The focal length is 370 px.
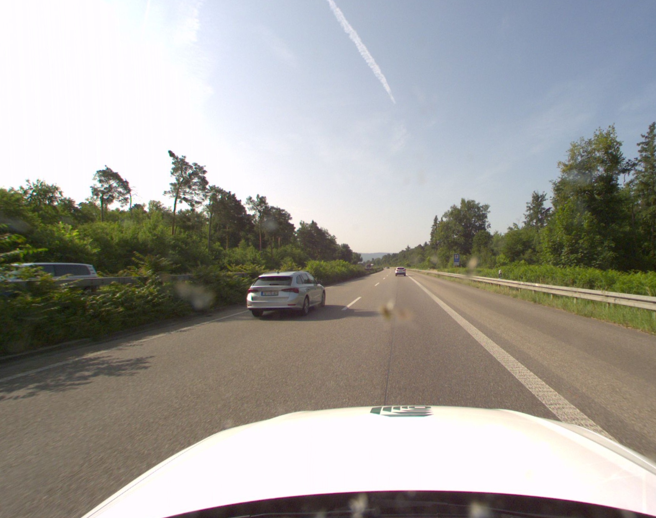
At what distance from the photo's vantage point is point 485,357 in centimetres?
564

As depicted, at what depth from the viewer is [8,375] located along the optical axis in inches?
259

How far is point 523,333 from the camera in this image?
7.57 m

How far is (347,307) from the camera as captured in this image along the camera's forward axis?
47.0 feet

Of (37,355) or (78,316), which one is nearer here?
(37,355)

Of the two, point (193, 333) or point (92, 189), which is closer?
point (193, 333)

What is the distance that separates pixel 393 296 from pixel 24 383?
15.3m

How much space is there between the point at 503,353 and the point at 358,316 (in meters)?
5.97

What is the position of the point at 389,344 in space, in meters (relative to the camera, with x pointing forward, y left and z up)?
(7.17, -1.24, -1.66)

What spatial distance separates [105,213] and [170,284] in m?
84.1

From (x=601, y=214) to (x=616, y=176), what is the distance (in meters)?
4.75

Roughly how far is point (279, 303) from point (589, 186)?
42843mm

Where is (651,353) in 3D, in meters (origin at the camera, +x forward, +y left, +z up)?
(5.26, -5.35, -1.56)

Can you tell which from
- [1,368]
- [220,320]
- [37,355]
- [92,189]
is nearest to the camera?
[1,368]

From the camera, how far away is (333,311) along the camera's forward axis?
1332 centimetres

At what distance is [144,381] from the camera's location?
18.8 feet

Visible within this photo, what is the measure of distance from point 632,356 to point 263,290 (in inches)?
321

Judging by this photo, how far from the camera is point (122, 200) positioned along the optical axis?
7906 cm

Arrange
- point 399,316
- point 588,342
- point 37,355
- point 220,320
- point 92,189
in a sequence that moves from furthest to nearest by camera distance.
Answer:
point 92,189
point 220,320
point 399,316
point 37,355
point 588,342

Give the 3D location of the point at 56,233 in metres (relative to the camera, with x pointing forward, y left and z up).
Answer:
(42.58, 26.11, 2.43)

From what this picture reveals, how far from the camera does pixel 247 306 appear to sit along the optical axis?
10.0 m

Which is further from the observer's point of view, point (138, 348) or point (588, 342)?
point (138, 348)

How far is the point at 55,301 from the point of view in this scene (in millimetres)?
9357
